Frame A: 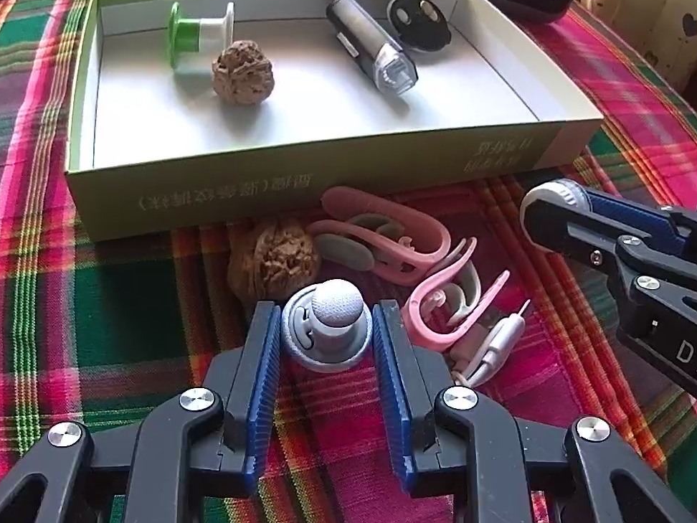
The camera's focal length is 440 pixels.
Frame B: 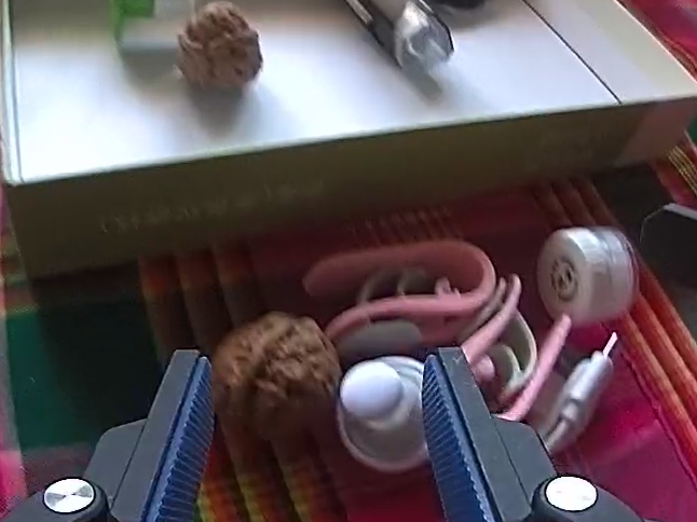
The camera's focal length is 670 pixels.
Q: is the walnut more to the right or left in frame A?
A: Left
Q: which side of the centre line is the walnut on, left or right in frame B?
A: Left
